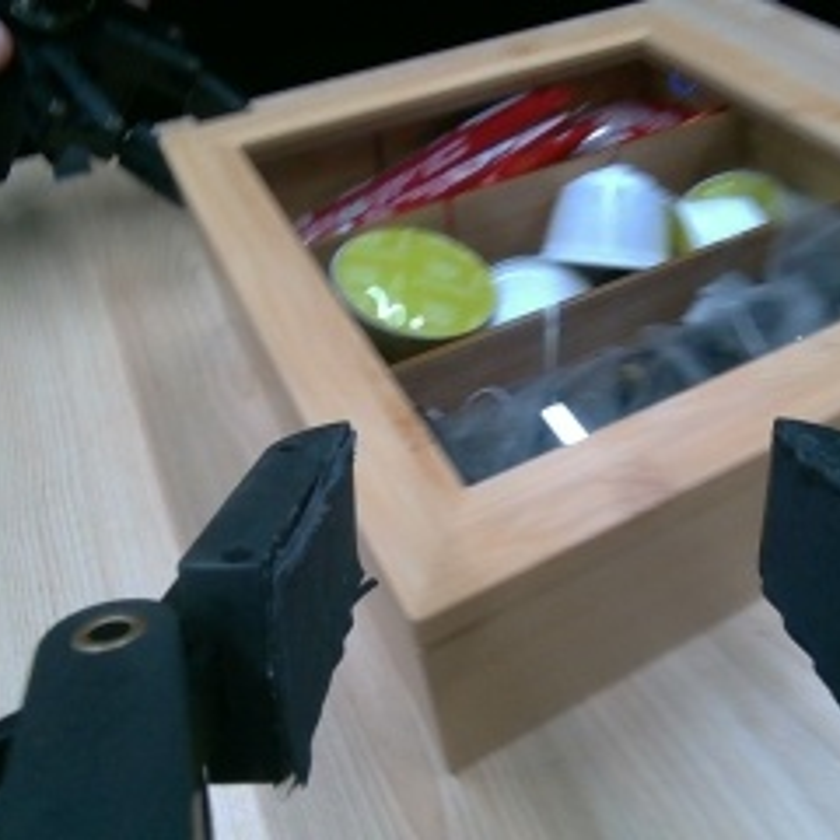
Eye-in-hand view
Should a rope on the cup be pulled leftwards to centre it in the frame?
Yes.
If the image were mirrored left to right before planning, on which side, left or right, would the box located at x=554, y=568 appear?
Left.
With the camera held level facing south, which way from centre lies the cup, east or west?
West.
